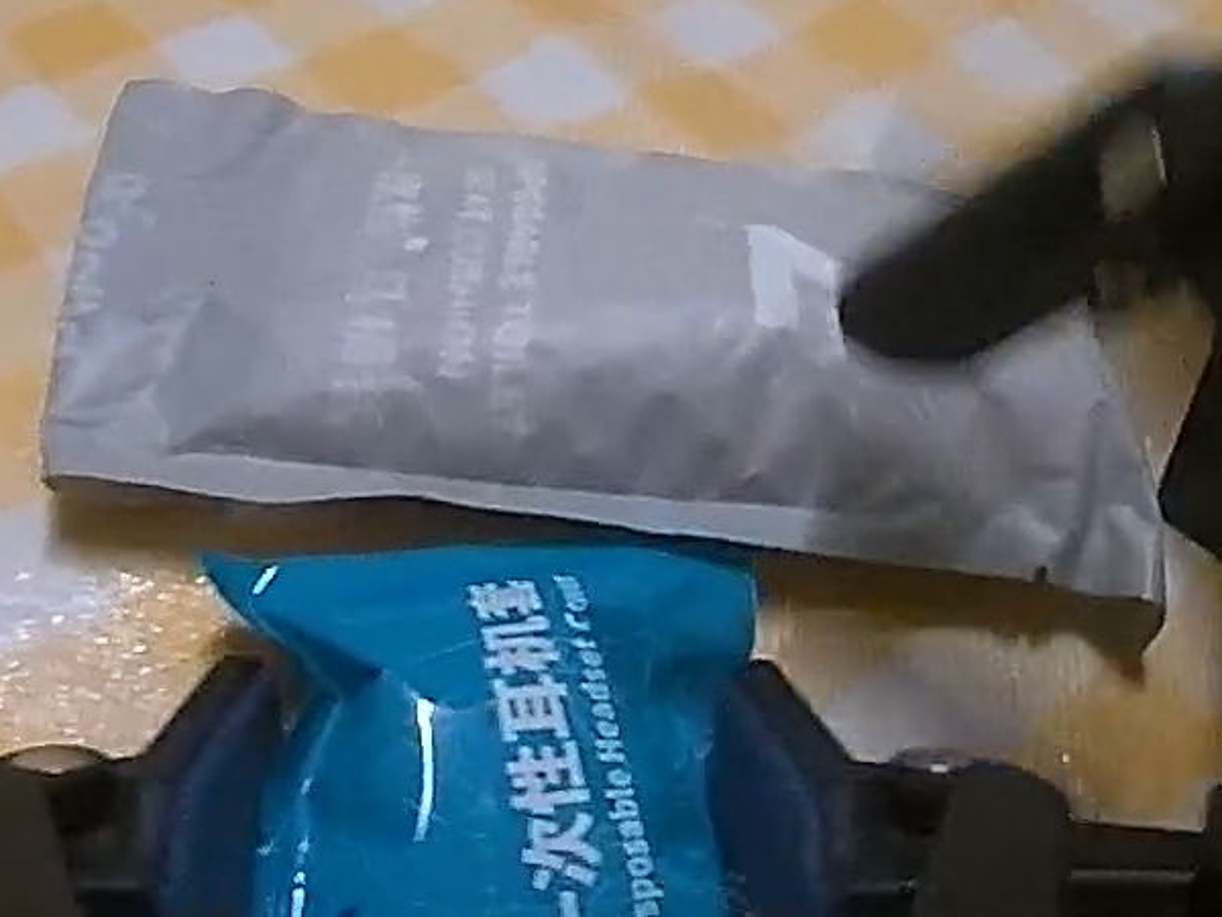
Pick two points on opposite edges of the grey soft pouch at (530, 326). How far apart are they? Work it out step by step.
Physical size ~ 13.8 cm
Opposite edges: (69, 277), (1114, 389)
Size in pixels = sqrt((1114 - 69)**2 + (389 - 277)**2) = 1051 px
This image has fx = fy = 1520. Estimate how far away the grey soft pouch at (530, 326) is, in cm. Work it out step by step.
Depth = focal length * physical size / size in pixels = 1520 * 13.8 / 1051 = 20.0 cm
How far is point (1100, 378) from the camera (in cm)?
18.9
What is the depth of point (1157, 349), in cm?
21.4
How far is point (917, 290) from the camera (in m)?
0.149
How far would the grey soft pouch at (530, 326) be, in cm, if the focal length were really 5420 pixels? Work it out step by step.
Depth = focal length * physical size / size in pixels = 5420 * 13.8 / 1051 = 71.2 cm
